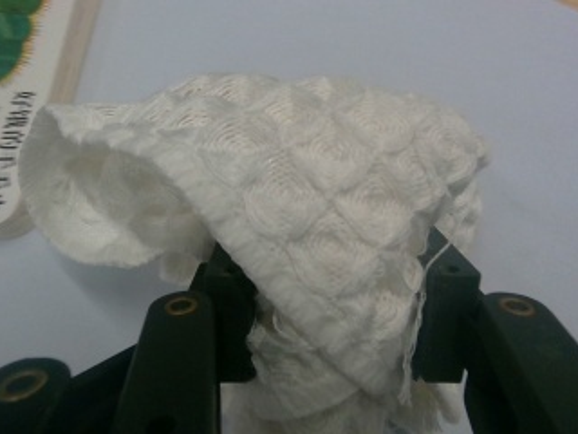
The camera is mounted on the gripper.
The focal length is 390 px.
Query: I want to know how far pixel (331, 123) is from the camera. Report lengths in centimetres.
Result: 8.3
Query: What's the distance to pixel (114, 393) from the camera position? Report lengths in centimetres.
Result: 6.5
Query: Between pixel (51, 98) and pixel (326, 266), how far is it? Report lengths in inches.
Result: 5.5
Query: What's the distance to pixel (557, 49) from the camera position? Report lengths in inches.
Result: 6.8
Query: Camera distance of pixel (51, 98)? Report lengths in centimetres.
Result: 15.4
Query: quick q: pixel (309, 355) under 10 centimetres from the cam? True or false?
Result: true
